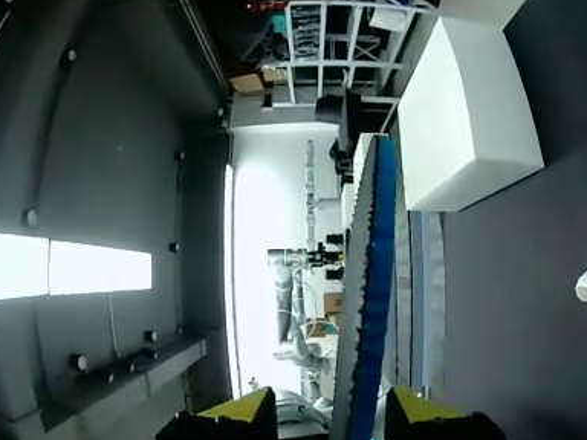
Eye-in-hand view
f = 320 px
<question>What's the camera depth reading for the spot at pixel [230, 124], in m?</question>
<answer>5.12</answer>
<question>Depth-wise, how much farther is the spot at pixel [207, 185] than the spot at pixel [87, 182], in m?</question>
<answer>2.21</answer>
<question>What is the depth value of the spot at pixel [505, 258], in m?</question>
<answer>0.52</answer>
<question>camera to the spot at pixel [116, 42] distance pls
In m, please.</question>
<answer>2.84</answer>
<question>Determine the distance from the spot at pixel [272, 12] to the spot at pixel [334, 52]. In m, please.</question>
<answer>1.33</answer>
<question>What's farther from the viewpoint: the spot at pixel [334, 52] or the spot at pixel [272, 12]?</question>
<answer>spot at pixel [334, 52]</answer>
